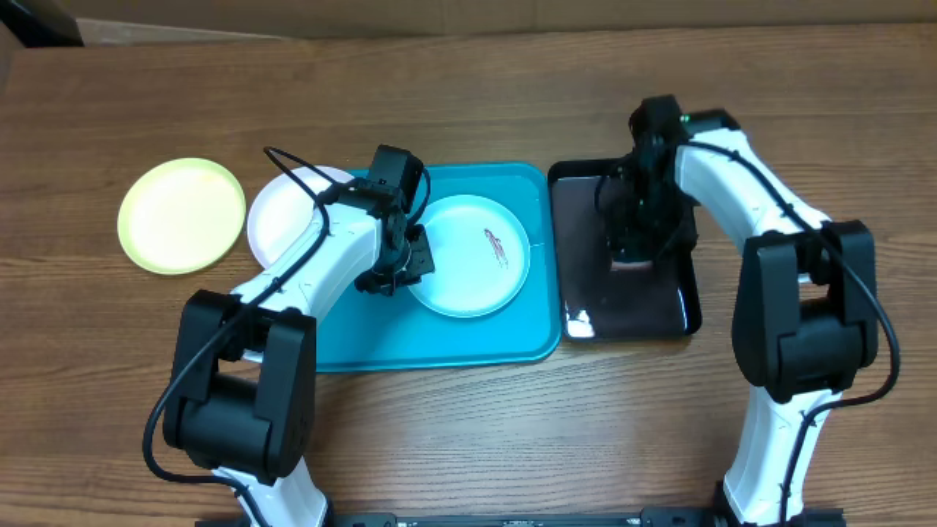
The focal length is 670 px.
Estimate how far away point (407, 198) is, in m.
0.748
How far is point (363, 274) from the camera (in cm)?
82.7
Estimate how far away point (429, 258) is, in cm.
82.6
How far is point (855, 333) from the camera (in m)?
0.517
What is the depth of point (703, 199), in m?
0.645
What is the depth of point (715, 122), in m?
0.674
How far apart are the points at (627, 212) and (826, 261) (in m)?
0.326
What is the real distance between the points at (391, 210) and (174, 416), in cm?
27.8
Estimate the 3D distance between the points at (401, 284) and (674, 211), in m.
0.338
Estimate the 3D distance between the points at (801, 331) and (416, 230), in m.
0.466
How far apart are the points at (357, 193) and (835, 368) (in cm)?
44.5
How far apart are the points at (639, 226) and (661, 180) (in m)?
0.112
